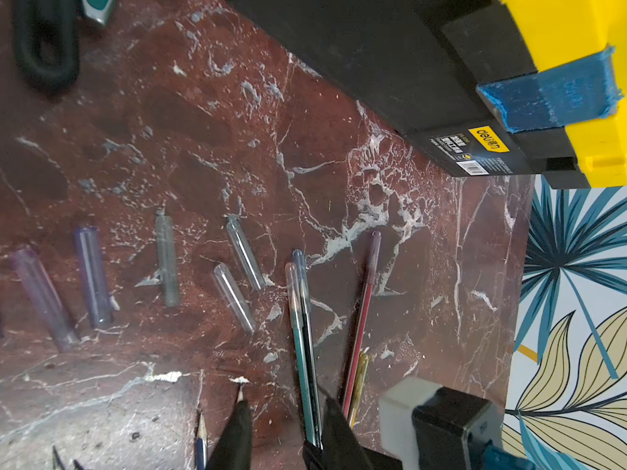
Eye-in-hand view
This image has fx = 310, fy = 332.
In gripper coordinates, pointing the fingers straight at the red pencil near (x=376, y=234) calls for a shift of 8.8 cm right and 4.3 cm down.
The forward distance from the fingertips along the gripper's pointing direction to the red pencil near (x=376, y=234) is 20.4 cm.
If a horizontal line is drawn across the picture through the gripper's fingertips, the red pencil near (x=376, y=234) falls above it.
